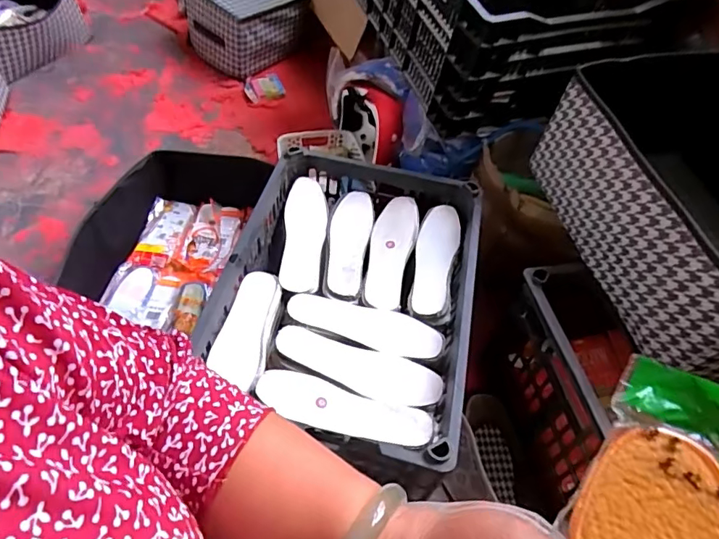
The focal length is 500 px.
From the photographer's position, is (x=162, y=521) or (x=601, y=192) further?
(x=601, y=192)

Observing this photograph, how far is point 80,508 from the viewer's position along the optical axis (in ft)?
0.62

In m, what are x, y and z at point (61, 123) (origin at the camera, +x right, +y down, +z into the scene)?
(-0.832, -0.409, 1.337)

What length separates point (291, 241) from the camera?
0.92 m

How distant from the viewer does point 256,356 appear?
0.69 metres

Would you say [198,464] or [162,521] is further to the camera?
[198,464]

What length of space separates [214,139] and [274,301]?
0.75 metres

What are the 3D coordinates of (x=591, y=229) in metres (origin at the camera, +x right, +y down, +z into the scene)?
(0.321, -0.056, 0.729)

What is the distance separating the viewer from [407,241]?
33.47 inches

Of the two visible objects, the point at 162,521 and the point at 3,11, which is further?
the point at 3,11

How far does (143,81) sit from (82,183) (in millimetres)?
492

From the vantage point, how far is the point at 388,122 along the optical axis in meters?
1.14

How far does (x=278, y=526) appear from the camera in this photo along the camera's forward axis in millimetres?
275

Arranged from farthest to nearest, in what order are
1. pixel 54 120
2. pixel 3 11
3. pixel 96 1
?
pixel 96 1 > pixel 3 11 > pixel 54 120

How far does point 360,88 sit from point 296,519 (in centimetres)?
103.0

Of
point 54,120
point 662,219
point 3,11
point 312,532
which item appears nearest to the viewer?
point 312,532

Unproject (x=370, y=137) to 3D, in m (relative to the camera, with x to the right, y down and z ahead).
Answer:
(0.024, -0.337, 1.286)

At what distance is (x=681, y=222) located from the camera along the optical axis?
592 mm

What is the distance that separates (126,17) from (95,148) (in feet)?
2.80

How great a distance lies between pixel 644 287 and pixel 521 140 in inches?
17.16

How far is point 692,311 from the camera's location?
59.2 cm

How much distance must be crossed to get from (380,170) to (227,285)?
0.34 metres

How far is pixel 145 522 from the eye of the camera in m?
0.21
